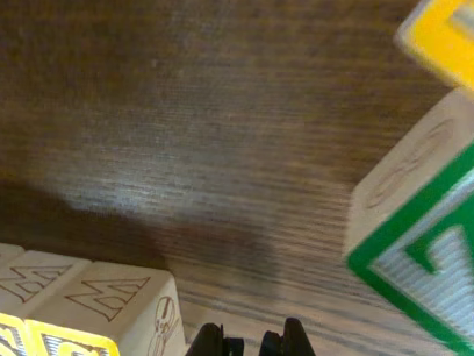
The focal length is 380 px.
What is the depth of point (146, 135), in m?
0.100
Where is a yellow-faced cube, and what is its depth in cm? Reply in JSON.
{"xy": [107, 327], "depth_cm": 9.6}
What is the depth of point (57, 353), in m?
0.101
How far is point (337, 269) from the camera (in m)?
0.097
